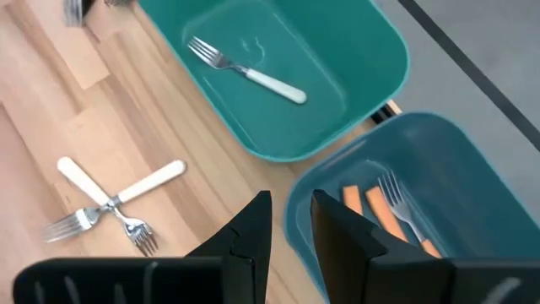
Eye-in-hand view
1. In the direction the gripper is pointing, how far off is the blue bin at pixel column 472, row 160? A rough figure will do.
13 centimeters in the pointing direction.
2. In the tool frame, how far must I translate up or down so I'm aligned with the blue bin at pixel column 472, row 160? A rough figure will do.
It's 4 centimeters down.
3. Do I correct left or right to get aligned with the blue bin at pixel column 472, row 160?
It's right for the blue bin at pixel column 472, row 160.
